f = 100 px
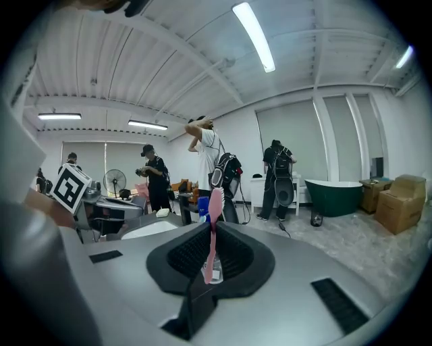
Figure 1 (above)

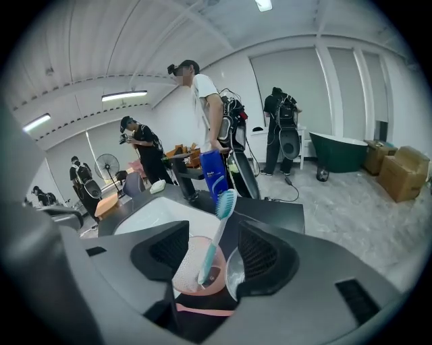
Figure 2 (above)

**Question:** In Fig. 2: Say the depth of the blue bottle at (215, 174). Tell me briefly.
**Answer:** 0.26 m or so.

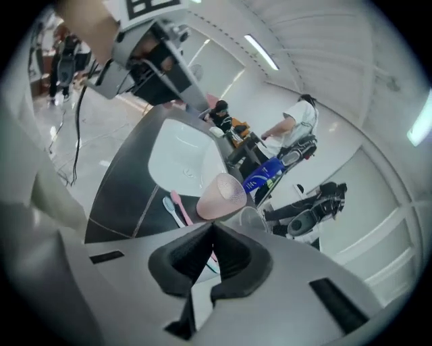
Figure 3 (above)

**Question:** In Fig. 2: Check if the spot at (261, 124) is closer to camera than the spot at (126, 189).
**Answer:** no

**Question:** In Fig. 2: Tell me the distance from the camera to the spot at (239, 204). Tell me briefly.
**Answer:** 0.31 m or so.

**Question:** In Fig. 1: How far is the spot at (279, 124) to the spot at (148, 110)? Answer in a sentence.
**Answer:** The distance is about 3.46 m.

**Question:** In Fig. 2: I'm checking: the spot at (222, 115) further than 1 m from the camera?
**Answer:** no

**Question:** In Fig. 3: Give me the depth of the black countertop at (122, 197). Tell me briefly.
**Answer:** Estimated at 0.15 m.

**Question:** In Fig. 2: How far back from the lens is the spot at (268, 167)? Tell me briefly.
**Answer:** Depth: 1.69 m.

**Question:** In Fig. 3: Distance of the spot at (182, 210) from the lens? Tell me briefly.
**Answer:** 0.20 m or so.

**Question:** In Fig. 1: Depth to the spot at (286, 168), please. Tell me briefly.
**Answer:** About 1.47 m.

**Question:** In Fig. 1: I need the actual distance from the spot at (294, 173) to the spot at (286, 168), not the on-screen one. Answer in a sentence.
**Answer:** My estimate is 0.51 m.

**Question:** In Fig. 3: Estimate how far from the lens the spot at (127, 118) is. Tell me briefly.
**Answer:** Depth: 1.26 m.

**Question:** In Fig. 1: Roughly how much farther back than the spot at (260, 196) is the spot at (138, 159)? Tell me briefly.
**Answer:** 1.74 m more distance.

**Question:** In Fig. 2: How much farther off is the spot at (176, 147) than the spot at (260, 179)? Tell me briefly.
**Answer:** Roughly 1.99 m farther from the camera.

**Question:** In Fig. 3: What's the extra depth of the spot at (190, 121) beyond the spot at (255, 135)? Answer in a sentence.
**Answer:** The spot at (190, 121) is farther by 0.19 m.

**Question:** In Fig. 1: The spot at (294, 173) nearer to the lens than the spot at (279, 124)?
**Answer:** yes

